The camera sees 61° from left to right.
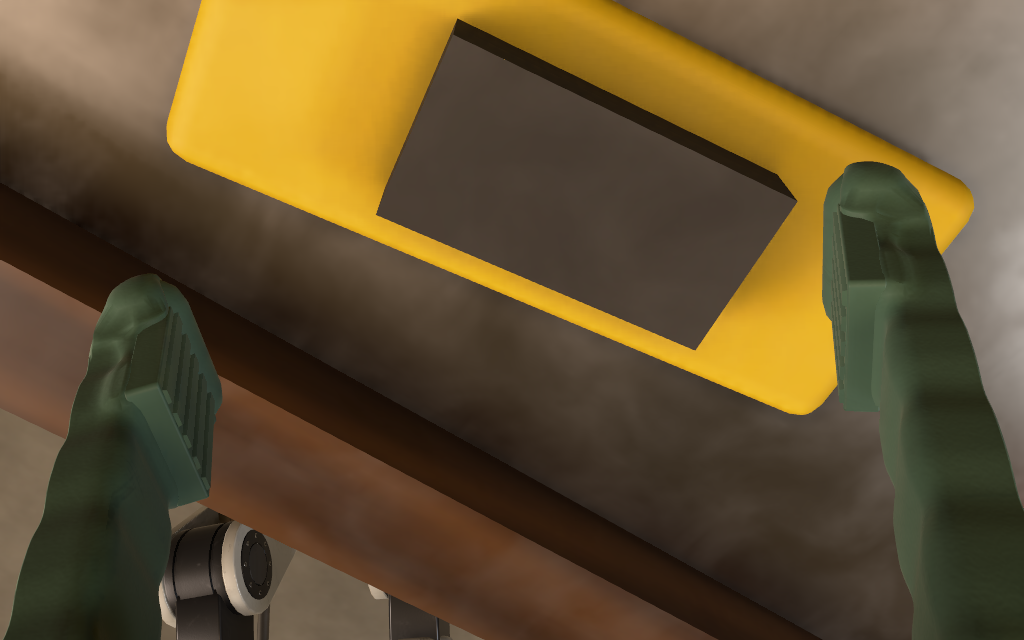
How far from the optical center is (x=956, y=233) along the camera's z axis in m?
0.309

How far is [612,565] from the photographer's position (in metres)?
0.376

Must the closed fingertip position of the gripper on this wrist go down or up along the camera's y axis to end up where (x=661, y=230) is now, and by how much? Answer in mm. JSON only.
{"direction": "up", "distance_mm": 22}

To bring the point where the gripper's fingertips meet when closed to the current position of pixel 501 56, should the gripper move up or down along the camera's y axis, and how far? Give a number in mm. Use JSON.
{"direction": "up", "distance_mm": 71}

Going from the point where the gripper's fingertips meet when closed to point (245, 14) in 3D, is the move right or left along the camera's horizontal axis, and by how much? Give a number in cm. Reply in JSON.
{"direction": "left", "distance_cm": 8.1}

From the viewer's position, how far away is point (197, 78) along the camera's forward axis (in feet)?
0.913

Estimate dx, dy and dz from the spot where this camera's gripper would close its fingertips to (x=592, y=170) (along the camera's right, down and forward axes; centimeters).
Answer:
(2.6, -4.0, 9.1)

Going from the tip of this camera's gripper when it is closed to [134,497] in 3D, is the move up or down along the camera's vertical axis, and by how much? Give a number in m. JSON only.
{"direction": "down", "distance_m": 0.033}

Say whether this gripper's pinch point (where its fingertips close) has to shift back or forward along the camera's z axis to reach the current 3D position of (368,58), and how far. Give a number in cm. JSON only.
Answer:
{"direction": "forward", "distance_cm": 9.8}

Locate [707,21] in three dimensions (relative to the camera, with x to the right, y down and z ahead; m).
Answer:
(0.066, -0.100, 0.290)

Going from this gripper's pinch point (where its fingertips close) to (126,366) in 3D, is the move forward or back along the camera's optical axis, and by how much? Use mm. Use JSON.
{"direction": "back", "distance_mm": 29}

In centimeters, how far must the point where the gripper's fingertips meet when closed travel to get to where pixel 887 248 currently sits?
7.2

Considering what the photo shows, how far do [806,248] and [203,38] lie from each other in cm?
21.5

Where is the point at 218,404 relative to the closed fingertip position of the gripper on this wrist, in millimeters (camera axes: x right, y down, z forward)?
(-60, 24, 3)

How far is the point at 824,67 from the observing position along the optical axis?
0.978 ft

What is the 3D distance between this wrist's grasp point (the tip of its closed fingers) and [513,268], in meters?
0.109

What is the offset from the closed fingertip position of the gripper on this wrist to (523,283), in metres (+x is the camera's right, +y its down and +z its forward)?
(0.006, -0.007, 0.138)

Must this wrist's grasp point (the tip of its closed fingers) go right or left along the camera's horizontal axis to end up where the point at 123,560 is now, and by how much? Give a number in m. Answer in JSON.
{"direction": "left", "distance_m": 0.051}

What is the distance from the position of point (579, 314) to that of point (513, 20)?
0.356ft

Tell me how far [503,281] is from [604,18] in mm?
97
